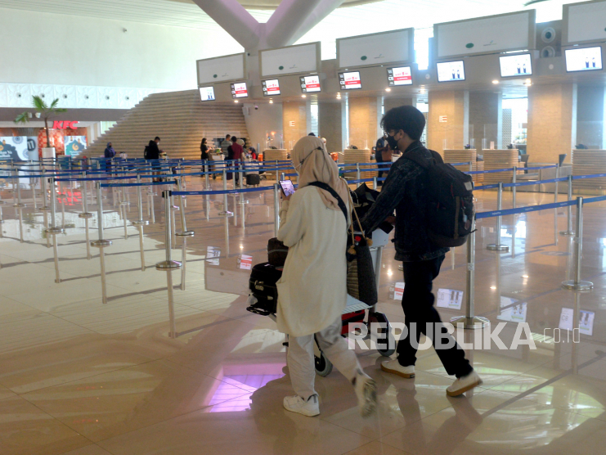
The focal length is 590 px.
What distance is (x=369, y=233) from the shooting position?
3.30 m

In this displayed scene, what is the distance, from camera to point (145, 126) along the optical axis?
30119 millimetres

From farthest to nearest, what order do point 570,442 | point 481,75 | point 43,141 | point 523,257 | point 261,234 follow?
point 43,141 → point 481,75 → point 261,234 → point 523,257 → point 570,442

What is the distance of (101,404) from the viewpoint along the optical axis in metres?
3.38

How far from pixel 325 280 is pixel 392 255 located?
472cm

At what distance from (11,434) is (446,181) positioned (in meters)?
2.62

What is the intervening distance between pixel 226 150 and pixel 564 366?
2225cm

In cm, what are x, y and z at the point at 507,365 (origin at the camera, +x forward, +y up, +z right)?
(385, -89, 133)

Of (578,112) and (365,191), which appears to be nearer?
(365,191)

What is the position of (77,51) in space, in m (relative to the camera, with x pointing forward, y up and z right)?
(35.93, 10.63, -13.68)

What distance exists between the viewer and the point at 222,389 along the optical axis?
3.56m

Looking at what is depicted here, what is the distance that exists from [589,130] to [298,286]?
16058mm

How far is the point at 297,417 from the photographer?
320 cm

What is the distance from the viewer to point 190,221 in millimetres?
11491

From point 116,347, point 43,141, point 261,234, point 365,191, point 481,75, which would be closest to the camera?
point 365,191

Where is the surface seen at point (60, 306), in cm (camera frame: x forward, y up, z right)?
(545, -73, -223)

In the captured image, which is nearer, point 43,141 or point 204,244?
point 204,244

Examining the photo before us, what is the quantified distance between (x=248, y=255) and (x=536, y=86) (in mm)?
12296

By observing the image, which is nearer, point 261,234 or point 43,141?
point 261,234

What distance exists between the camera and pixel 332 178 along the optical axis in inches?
121

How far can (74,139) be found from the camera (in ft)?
128

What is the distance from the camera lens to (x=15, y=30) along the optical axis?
111 ft

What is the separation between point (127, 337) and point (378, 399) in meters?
2.12
